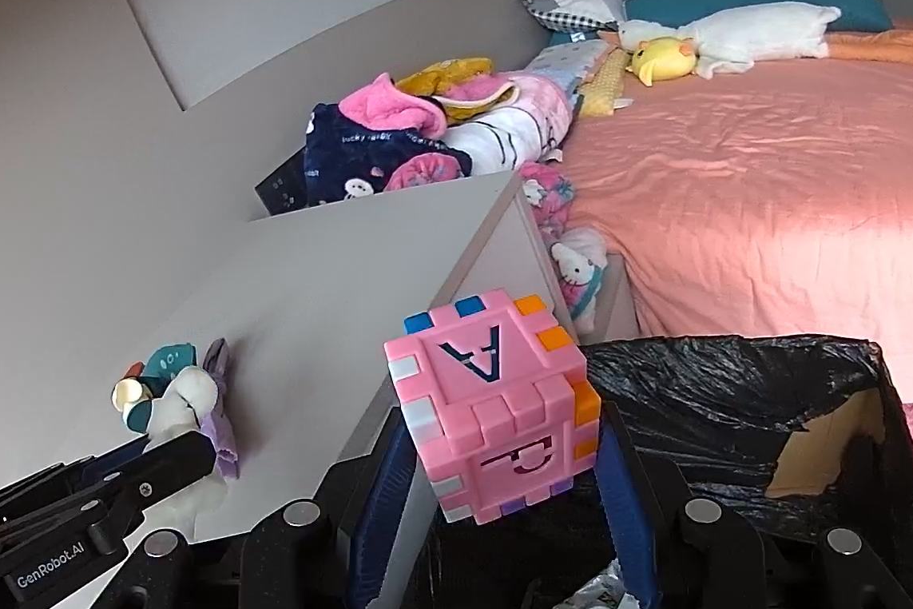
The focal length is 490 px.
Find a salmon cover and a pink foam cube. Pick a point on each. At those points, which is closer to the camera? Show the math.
Salmon cover: at (863, 208), depth ≈ 66.3 cm
Pink foam cube: at (496, 407), depth ≈ 9.7 cm
Compare the depths: 9.7 < 66.3
Closer to the camera: pink foam cube
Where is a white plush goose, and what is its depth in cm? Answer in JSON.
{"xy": [744, 36], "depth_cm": 120.6}
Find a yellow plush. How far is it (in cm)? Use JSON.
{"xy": [664, 60], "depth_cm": 128.0}
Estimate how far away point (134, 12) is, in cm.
48.5
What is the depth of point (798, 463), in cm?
37.7
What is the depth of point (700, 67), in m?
1.27
